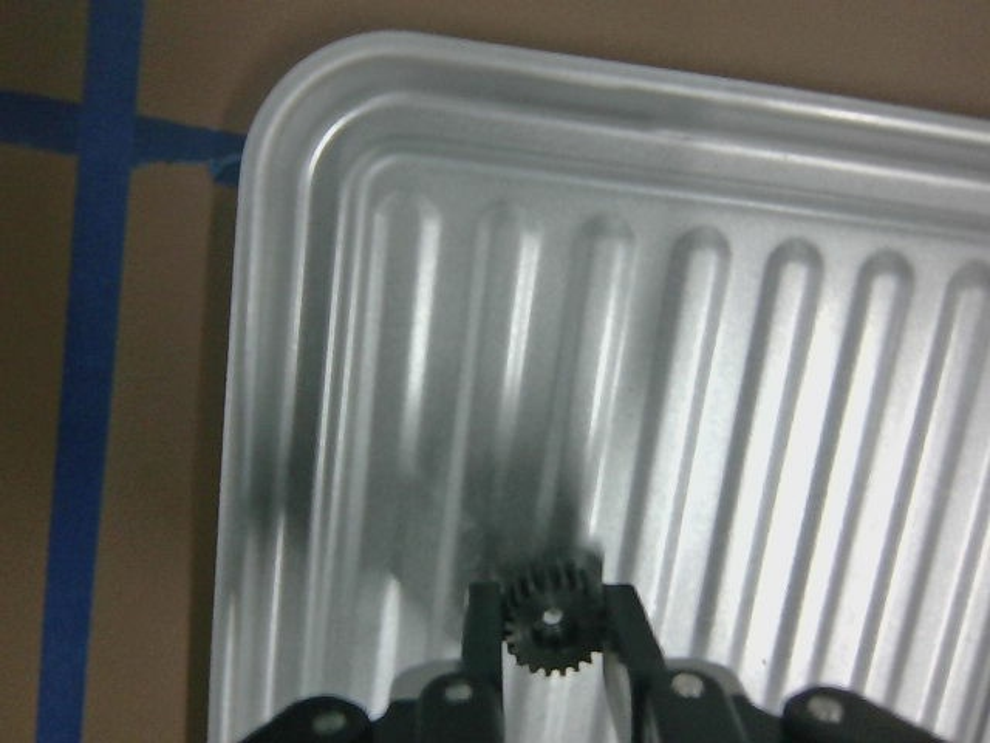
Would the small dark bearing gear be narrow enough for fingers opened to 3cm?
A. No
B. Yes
B
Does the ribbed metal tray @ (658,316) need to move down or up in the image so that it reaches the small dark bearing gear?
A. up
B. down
B
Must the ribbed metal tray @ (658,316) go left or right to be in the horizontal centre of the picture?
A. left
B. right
A
